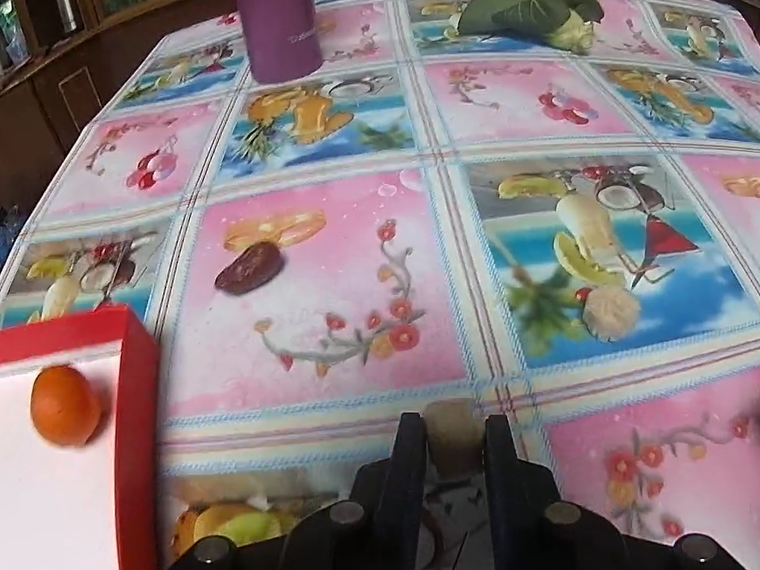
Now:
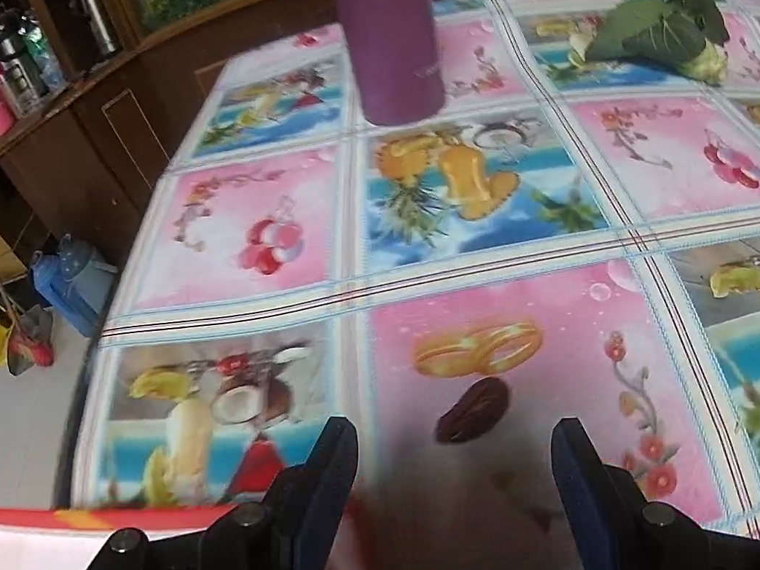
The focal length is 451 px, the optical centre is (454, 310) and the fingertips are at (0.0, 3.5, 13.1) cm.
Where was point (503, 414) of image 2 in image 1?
[275, 276]
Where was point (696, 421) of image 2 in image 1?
[451, 292]
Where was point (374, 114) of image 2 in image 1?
[258, 74]
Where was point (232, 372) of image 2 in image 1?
[99, 256]
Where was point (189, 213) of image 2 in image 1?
[100, 149]
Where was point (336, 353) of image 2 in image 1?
[171, 239]
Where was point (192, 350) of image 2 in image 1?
[76, 243]
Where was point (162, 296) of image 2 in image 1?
[65, 207]
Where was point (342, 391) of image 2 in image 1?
[167, 264]
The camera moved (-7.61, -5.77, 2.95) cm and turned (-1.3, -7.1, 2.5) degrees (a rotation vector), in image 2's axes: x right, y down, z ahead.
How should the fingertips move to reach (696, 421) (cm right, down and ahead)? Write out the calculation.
Match in image 1: (451, 292)
Lens distortion: too large to triangulate
Estimated depth ≈ 15.9 cm
Right of the camera ≈ 9.8 cm
Down from the camera ≈ 4.5 cm
From the fingertips = (right, down, depth) − fingertips = (9.8, 4.5, 15.9) − (0.0, 3.5, 13.1) = (9.8, 1.0, 2.8) cm
If I closed now, would that point be between the fingertips? no
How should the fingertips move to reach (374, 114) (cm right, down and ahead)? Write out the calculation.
Match in image 1: (258, 74)
Lens distortion: too large to triangulate
Estimated depth ≈ 29.8 cm
Right of the camera ≈ -5.7 cm
Down from the camera ≈ -14.1 cm
From the fingertips = (right, down, depth) − fingertips = (-5.7, -14.1, 29.8) − (0.0, 3.5, 13.1) = (-5.7, -17.6, 16.7) cm
If I closed now, would that point be between the fingertips? no
